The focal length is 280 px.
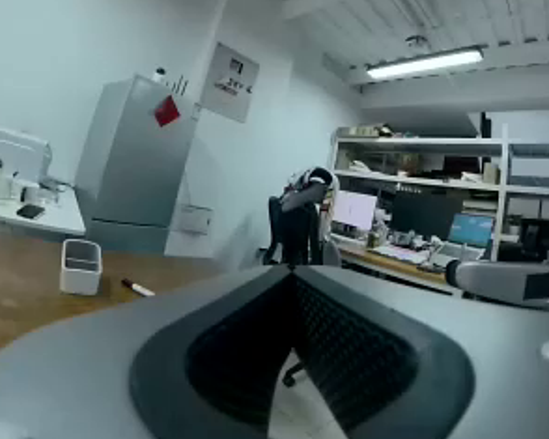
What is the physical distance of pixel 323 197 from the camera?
1671mm

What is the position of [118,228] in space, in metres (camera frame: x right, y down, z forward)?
(-0.896, 0.090, 1.564)

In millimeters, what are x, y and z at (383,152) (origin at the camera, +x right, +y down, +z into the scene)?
(1404, -811, 3380)

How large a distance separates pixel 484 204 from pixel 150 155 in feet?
8.94

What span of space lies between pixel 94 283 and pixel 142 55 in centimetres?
194.2

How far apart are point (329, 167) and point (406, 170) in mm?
969

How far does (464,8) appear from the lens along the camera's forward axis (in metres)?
1.71

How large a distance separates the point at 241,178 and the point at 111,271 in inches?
71.53

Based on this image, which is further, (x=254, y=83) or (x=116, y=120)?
(x=254, y=83)

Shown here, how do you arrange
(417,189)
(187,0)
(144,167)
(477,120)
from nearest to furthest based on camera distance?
(144,167) → (187,0) → (417,189) → (477,120)

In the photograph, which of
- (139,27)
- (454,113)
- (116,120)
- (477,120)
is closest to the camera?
(116,120)

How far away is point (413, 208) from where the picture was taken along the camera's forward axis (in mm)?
2372

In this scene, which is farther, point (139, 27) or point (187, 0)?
point (187, 0)

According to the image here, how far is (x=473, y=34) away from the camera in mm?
2014

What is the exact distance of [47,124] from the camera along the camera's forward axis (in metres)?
1.56

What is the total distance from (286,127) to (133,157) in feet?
5.89

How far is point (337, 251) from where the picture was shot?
1.58 meters

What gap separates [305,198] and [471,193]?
1.85 meters

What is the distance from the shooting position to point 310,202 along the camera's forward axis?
164.6 cm

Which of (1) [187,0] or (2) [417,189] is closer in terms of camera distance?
(1) [187,0]

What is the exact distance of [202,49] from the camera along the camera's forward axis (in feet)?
6.84

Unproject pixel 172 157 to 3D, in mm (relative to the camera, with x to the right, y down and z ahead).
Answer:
(-648, -367, 1703)

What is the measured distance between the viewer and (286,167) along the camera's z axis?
2.89 m
